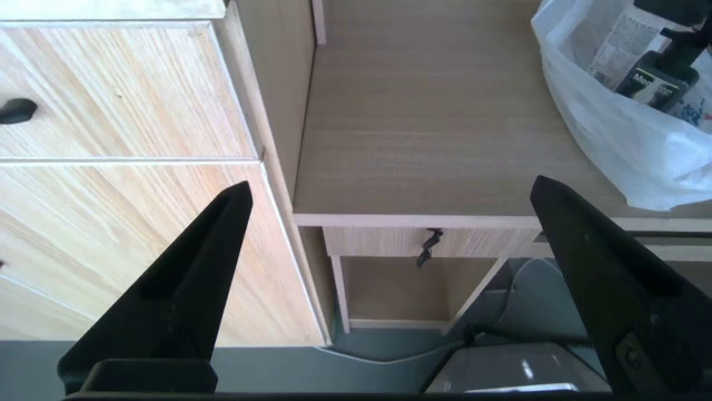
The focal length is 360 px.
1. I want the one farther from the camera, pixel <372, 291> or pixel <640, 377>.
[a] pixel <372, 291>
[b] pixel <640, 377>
[a] pixel <372, 291>
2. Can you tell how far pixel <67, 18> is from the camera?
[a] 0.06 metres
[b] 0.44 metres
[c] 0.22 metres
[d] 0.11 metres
[c] 0.22 metres
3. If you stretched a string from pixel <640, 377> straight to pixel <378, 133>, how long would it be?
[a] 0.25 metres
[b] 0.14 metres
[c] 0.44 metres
[c] 0.44 metres
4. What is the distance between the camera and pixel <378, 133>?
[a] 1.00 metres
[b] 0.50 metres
[b] 0.50 metres
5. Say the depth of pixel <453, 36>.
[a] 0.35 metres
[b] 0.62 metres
[b] 0.62 metres
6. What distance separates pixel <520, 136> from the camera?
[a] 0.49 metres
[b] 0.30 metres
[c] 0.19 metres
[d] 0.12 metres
[a] 0.49 metres
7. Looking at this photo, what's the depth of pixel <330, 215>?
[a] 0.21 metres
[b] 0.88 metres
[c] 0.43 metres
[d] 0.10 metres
[c] 0.43 metres
